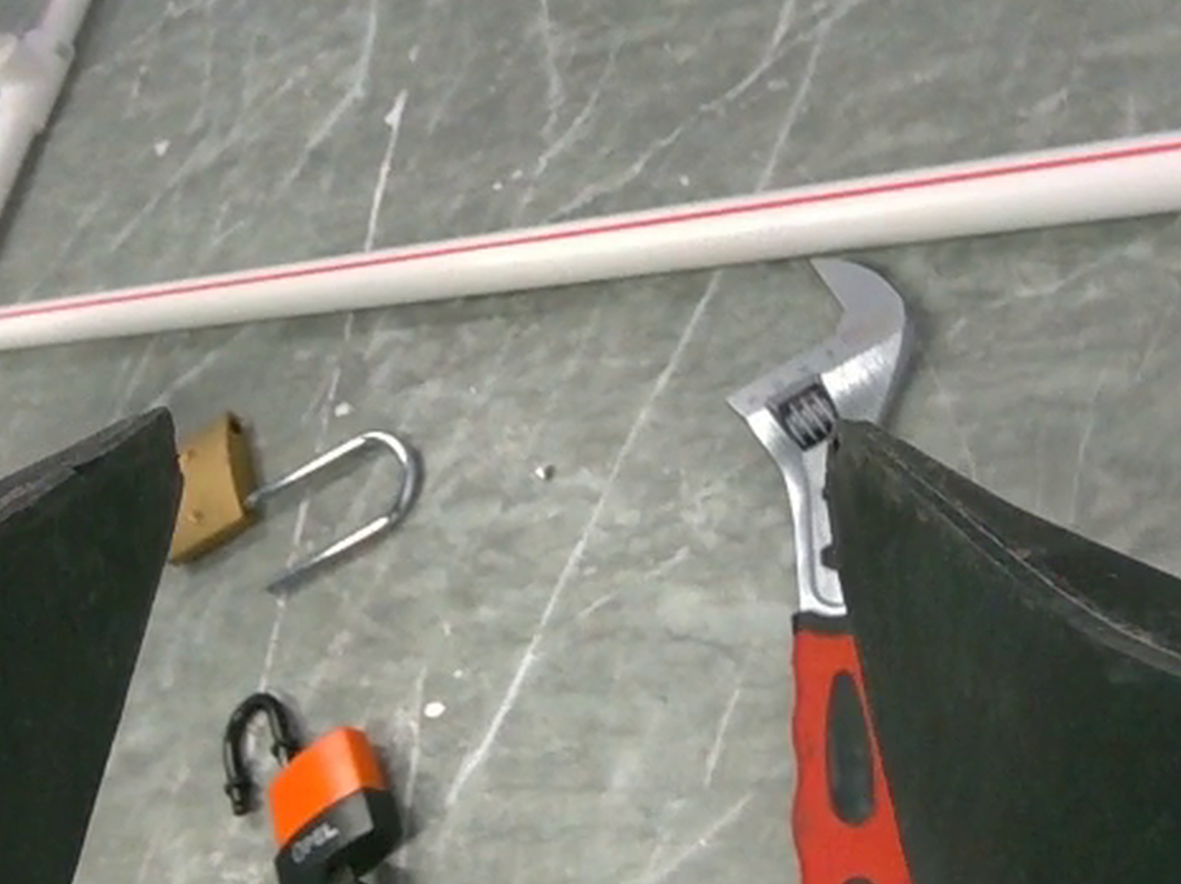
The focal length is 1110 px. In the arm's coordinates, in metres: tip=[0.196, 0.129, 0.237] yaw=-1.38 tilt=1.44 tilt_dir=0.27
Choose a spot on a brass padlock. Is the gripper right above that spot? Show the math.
Brass padlock: at (214, 450)
Going straight down, the gripper lands at: (914, 728)
Gap right in the image ≈ -0.279 m
Gap up in the image ≈ 0.138 m
Image right, in the arm's axes = (cos(yaw), sin(yaw)) = (cos(-1.38), sin(-1.38)) = (0.190, -0.982)
Image up, in the arm's axes = (-sin(yaw), cos(yaw)) = (0.982, 0.190)
Move = gap right × image right + gap up × image up = -0.279 × (0.190, -0.982) + 0.138 × (0.982, 0.190) = (0.083, 0.300) m
Target = tip + move = (0.196, 0.129) + (0.083, 0.300) = (0.279, 0.429) m
Distance to move = √(0.083² + 0.300²) = 0.311 m
Lined up (within 0.02 m)? 0.311 ≥ 0.02, so no
